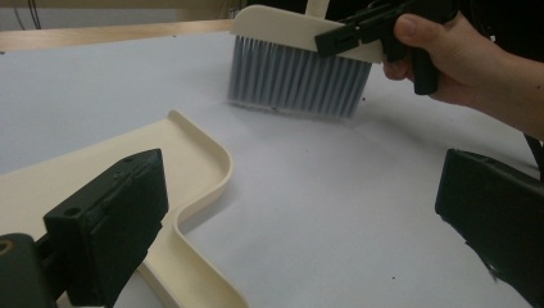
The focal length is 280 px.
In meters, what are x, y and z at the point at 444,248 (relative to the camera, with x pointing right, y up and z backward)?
(0.142, -0.078, -0.228)

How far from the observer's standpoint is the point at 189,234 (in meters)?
0.18

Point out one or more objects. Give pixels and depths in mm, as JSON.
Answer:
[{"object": "dustpan", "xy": [193, 164], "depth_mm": 225}, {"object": "bristles", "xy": [295, 77], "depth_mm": 297}]

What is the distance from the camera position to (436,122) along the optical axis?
1.338 feet

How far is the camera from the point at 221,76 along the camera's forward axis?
0.36 metres

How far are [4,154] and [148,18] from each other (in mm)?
1587

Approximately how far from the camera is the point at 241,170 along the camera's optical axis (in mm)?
240

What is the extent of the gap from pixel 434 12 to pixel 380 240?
20.9cm

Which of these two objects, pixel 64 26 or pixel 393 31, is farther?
pixel 64 26

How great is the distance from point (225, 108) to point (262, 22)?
9.5 centimetres

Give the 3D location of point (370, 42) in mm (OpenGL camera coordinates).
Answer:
(99, 113, -281)

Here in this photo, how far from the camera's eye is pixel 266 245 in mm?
191

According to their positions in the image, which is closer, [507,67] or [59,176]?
[59,176]

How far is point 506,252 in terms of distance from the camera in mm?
71

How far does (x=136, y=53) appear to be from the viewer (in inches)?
13.89

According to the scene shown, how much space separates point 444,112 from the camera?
1.457 ft

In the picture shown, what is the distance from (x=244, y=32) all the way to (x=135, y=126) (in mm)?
136

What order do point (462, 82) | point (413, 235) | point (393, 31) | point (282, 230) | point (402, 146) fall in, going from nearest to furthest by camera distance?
1. point (282, 230)
2. point (413, 235)
3. point (393, 31)
4. point (462, 82)
5. point (402, 146)
